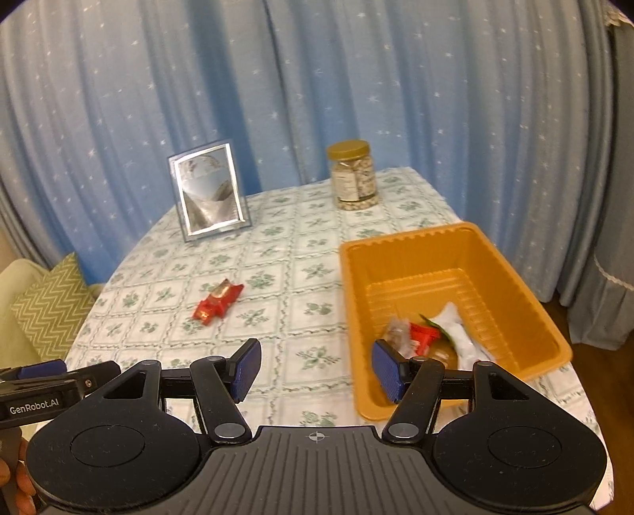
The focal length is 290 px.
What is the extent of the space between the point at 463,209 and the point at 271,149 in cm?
70.6

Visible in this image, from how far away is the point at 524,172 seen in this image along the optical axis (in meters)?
0.884

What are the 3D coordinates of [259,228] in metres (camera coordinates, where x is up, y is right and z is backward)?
(0.105, -0.127, -0.663)

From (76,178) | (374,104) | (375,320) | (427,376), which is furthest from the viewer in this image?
(76,178)

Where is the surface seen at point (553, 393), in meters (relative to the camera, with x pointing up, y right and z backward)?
(-0.129, 0.258, -0.225)

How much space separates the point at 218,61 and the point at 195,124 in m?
0.214

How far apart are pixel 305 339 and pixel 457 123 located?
84.8 cm

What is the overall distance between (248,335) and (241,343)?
1.7 centimetres

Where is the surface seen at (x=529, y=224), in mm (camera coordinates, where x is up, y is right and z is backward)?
(216, 921, -1029)

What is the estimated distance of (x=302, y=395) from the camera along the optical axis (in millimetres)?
314

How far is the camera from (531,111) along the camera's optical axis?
2.365 feet

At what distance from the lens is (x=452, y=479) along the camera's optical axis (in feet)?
0.132

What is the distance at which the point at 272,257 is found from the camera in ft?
1.797

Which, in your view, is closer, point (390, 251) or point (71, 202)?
point (390, 251)

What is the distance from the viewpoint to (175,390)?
8.2 centimetres

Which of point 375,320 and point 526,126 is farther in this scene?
point 526,126

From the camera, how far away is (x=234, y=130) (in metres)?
0.815

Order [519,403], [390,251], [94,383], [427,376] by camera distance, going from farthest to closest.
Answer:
[390,251], [94,383], [427,376], [519,403]

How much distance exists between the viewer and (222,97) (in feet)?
2.484

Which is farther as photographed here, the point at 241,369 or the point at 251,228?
the point at 251,228

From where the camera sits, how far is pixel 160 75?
66.1cm

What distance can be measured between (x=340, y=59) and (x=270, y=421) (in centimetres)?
87.3

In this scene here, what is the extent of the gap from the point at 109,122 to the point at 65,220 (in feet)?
1.668
